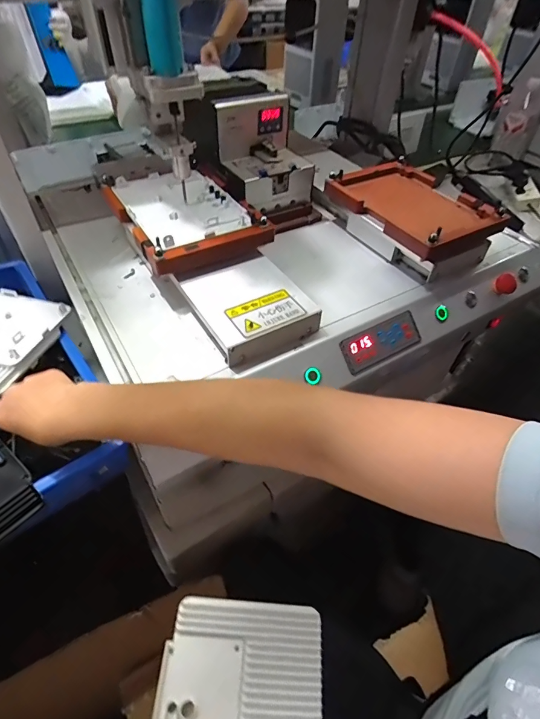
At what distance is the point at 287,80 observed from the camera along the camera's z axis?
1379 mm

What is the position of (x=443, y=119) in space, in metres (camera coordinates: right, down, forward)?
(0.562, -0.775, 1.282)

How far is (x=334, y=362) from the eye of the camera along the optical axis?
45.8 cm

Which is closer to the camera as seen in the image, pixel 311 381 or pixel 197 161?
pixel 311 381

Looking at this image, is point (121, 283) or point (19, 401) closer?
point (19, 401)

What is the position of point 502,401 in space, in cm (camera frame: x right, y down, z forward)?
(47.4, 8.5, 80.5)

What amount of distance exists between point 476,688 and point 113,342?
1.753ft

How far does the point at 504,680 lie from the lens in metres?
0.251

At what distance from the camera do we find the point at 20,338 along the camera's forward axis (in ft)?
1.652

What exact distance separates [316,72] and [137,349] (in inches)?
51.17

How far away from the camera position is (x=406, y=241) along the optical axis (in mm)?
511

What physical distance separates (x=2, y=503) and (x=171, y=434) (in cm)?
20.9

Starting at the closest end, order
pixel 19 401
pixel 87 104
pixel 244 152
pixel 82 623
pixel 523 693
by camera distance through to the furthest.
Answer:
pixel 523 693 < pixel 19 401 < pixel 244 152 < pixel 82 623 < pixel 87 104

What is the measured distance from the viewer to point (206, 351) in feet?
1.451

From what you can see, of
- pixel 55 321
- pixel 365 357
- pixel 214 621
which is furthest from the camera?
pixel 55 321

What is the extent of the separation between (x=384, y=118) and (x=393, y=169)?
0.217 m

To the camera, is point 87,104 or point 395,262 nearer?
point 395,262

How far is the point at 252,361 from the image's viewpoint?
437 millimetres

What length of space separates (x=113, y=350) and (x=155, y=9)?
333 mm

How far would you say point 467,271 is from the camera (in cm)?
55.0

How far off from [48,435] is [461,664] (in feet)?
1.964

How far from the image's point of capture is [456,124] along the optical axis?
125.7 centimetres

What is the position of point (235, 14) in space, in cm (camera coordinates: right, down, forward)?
(-11.2, -112.3, 130.3)
